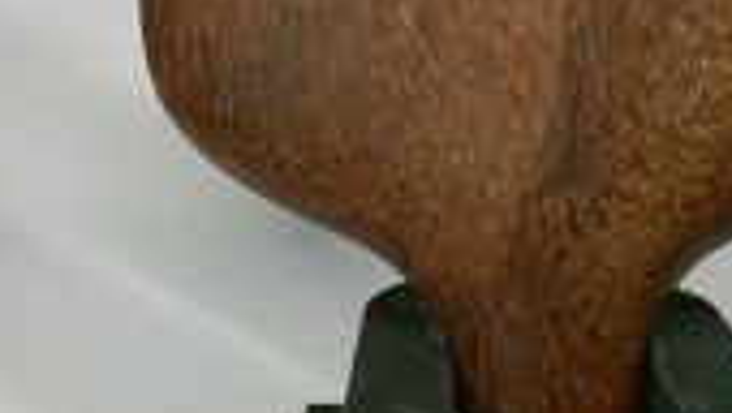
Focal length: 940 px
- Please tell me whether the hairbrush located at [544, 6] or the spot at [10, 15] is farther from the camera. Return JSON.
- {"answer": "spot at [10, 15]"}
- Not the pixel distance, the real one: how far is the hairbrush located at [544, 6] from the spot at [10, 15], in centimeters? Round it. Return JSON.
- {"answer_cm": 35}
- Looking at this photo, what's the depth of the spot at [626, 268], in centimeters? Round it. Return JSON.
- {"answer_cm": 7}
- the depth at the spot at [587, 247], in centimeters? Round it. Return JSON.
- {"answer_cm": 8}
